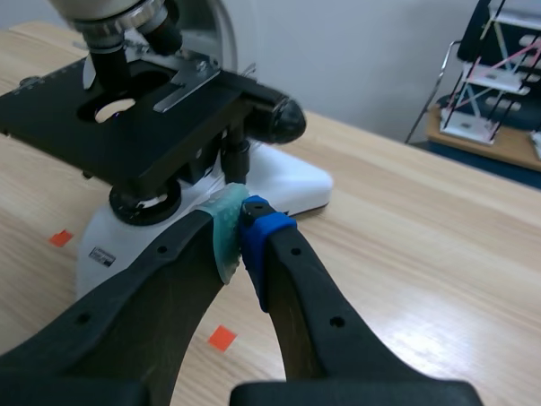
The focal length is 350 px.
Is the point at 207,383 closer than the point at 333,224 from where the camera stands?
Yes

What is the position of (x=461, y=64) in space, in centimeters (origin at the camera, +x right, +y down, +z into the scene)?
(68.0, -49.2, 122.9)

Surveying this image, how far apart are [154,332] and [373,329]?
299 millimetres

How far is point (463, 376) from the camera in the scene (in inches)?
12.06

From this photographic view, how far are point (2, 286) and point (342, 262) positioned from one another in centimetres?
34.3

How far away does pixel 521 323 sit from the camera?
0.346 metres

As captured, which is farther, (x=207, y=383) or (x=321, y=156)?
(x=321, y=156)

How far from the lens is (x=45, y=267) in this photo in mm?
356

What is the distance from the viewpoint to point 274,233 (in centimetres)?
9.9

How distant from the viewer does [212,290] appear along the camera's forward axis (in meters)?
0.112

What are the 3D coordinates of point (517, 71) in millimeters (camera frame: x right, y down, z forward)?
(721, -386, 1006)

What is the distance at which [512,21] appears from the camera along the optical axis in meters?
0.843

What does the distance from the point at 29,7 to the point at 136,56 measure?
0.985 m

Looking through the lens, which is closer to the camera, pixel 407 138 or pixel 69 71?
pixel 69 71

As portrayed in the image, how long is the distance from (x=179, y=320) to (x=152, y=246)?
2.1 cm

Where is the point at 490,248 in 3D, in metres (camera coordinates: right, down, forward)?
(0.260, 0.054, 0.408)

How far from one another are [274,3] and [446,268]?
101.7 centimetres

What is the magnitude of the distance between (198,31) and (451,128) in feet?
3.238

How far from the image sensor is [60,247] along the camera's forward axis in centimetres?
37.4

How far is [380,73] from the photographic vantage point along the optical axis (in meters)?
1.311

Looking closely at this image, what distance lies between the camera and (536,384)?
307 mm

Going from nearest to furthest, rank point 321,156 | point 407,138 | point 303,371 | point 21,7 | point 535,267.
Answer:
point 303,371 < point 535,267 < point 321,156 < point 21,7 < point 407,138

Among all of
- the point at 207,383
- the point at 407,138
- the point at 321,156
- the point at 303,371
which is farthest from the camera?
the point at 407,138
